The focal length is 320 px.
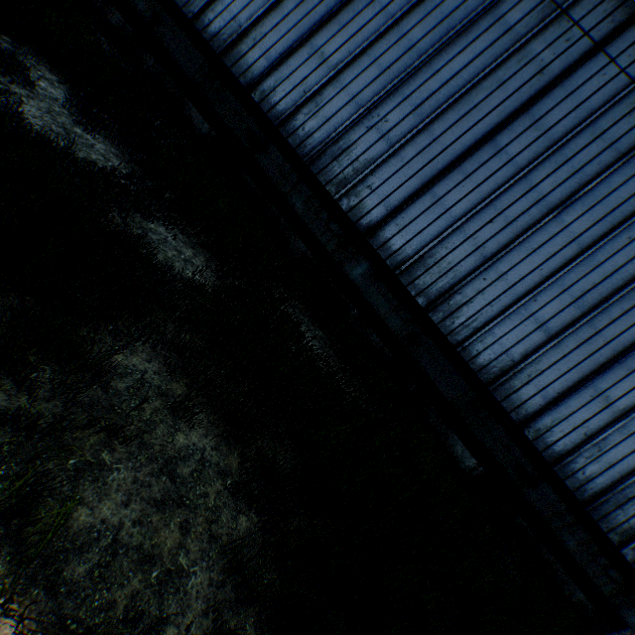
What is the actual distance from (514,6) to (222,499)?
13791mm

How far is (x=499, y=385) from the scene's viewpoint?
9.30 metres

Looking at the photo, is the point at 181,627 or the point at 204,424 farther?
the point at 204,424

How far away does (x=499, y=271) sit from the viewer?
9.23 meters

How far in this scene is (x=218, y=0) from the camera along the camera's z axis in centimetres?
982

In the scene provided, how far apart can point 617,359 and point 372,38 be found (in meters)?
11.6

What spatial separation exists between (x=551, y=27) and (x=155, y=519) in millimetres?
14097

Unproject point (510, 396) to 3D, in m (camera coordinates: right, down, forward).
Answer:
(5.64, 2.31, 9.28)

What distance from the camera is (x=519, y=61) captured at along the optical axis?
29.7 feet

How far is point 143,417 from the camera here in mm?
2957

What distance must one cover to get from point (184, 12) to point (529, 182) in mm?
11732

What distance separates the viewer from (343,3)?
369 inches

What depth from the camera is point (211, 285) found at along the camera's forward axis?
5391 mm

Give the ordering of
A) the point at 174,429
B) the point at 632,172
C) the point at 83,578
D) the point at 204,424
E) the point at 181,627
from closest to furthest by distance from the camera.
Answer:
the point at 83,578 < the point at 181,627 < the point at 174,429 < the point at 204,424 < the point at 632,172

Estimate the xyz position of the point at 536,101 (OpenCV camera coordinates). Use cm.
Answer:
(622, -614, 903)

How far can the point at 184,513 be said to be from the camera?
8.85 feet

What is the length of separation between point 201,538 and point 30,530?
1.22 metres

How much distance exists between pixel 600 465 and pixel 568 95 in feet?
34.6

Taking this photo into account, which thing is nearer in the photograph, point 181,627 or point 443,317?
point 181,627

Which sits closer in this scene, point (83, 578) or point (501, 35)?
point (83, 578)

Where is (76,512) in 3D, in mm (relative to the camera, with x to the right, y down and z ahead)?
(-1637, 1326, 2160)

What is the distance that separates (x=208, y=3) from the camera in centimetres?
980

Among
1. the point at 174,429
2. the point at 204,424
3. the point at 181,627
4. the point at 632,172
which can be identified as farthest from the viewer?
the point at 632,172
